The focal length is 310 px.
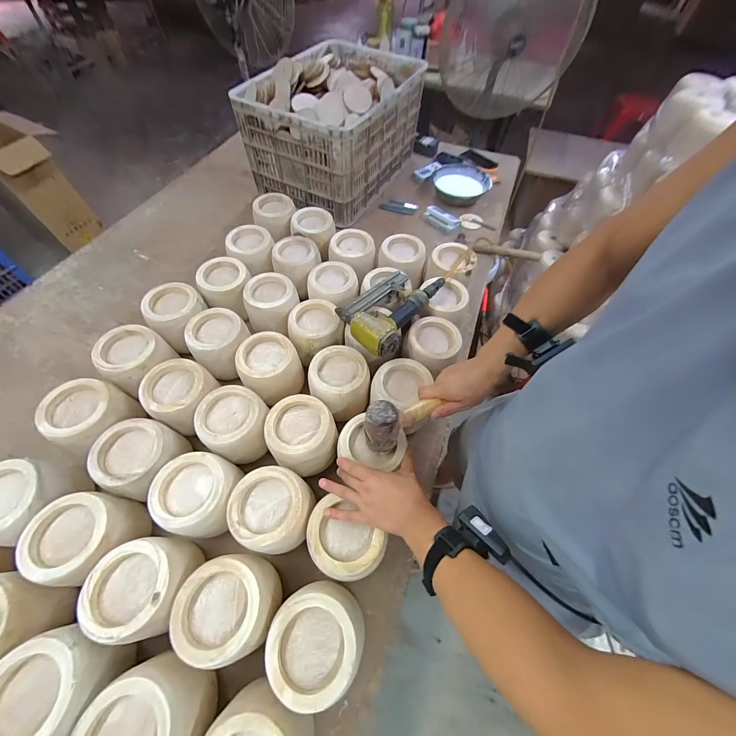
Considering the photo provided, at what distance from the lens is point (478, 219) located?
1.056 metres

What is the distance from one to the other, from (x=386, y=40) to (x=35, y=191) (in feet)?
5.789

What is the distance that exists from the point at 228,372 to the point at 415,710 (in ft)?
3.657

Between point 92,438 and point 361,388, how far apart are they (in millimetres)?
499

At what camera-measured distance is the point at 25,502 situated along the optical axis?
485mm

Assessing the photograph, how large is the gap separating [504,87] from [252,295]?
1.462 metres

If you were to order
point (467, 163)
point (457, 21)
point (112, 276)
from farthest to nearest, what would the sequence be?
point (457, 21) → point (467, 163) → point (112, 276)

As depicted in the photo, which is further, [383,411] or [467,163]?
[467,163]

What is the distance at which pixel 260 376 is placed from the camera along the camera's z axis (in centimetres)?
62.8

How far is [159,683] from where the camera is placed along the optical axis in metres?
0.398

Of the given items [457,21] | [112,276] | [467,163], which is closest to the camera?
[112,276]

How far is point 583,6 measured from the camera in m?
0.971

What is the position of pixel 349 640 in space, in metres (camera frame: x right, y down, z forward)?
(-0.025, 0.371, 0.424)

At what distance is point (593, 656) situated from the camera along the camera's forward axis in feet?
0.812

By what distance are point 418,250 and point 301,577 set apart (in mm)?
814

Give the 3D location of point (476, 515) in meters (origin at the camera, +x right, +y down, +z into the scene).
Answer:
(0.144, 0.196, 0.413)

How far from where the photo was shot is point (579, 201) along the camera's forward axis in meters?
1.180

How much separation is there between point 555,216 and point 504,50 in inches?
23.88

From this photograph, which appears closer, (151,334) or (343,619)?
(343,619)

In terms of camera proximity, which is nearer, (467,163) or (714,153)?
(714,153)

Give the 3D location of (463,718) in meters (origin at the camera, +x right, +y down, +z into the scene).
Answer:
(0.278, 1.015, 0.900)

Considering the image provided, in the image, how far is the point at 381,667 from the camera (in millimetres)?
510

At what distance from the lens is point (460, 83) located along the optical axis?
121.1cm
